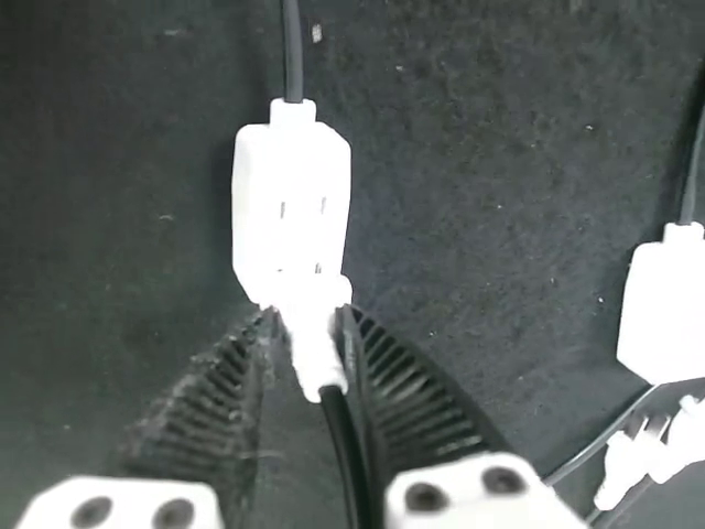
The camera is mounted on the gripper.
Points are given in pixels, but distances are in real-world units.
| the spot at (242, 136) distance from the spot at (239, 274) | 3.9 centimetres |
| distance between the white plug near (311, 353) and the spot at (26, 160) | 9.1 centimetres |
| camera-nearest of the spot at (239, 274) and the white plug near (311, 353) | the white plug near (311, 353) |
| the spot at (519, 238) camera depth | 15.6 centimetres |
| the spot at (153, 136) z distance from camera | 13.4 centimetres |
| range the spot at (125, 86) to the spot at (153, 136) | 1.4 centimetres |
